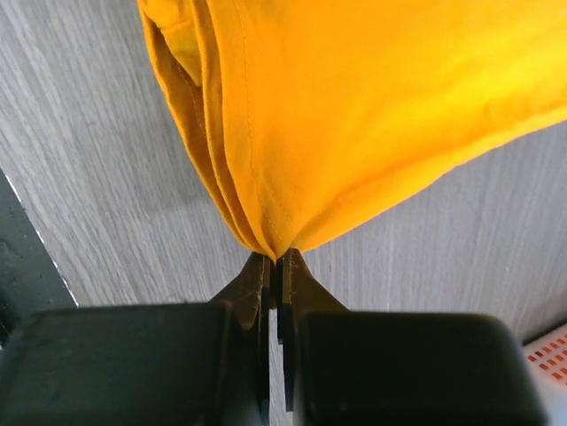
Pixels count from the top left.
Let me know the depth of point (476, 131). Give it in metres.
roughly 0.213 metres
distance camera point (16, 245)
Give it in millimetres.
roughly 180 millimetres
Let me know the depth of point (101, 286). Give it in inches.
roughly 7.4 inches
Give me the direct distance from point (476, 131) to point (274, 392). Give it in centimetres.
roughly 19.6 centimetres
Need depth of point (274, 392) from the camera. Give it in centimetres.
roughly 9.6 centimetres
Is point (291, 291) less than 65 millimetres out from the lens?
nope
